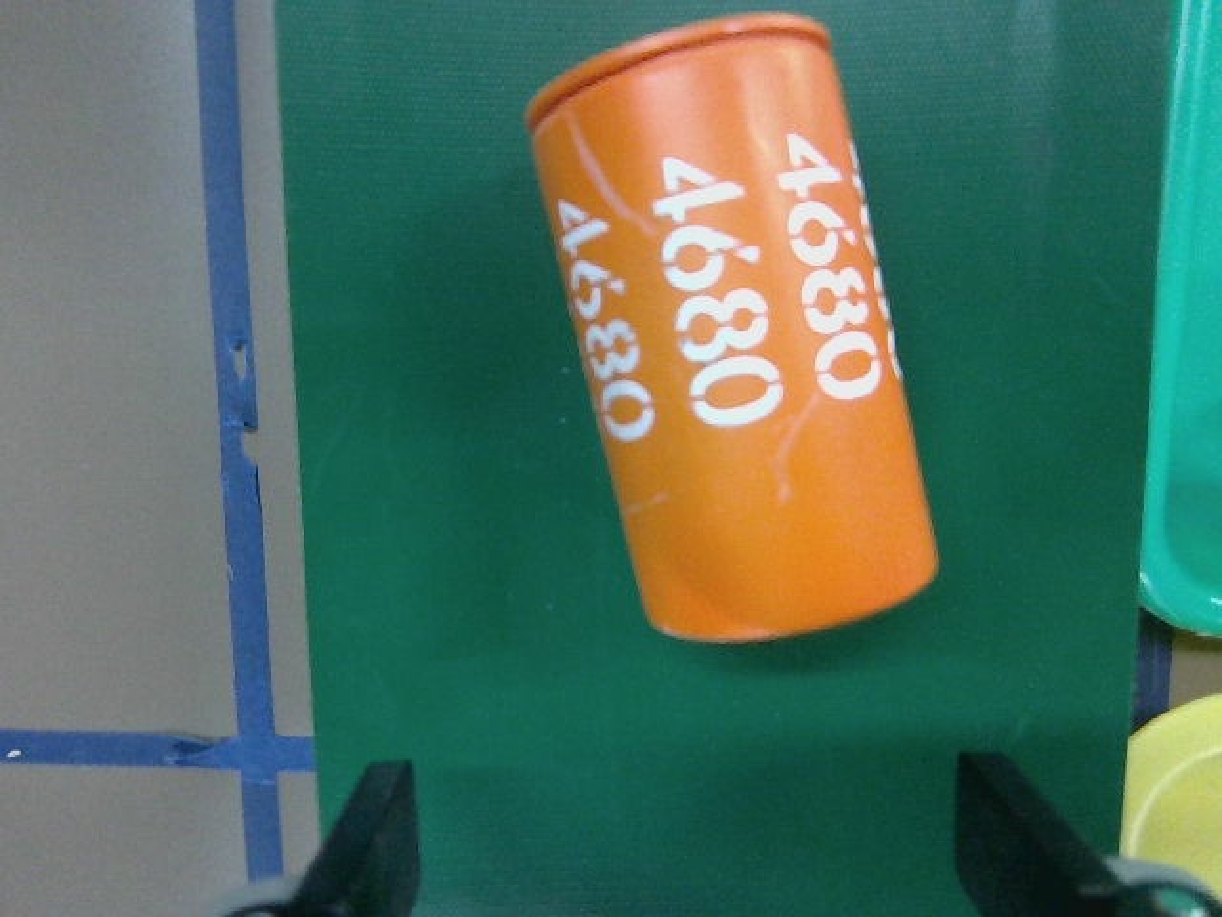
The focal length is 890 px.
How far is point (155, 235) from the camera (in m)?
0.224
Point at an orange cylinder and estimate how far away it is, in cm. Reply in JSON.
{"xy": [697, 157], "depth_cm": 11.6}
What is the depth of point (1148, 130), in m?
0.147
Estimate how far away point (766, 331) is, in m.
0.119
